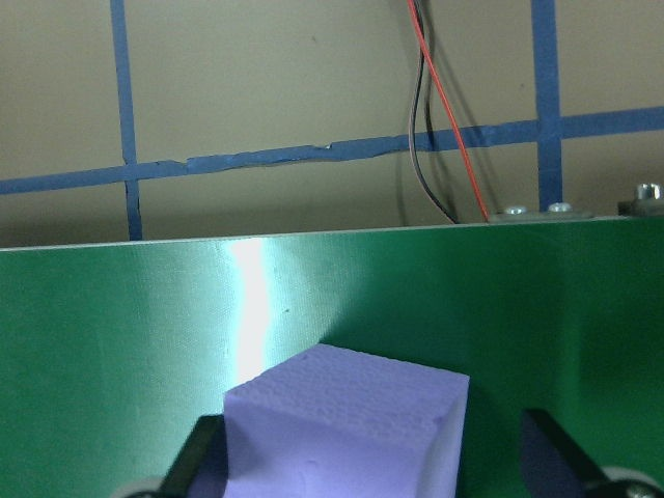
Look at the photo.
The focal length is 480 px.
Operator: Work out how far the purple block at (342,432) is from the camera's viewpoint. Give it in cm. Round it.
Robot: Roughly 13 centimetres.
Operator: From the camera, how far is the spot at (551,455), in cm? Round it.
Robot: Roughly 12 centimetres.
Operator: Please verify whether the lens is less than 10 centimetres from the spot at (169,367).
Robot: No.
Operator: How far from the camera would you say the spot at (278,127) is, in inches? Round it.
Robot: Roughly 10 inches.
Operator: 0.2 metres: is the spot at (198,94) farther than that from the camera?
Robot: Yes.
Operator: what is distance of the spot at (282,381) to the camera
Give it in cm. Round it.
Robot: Roughly 15 centimetres.
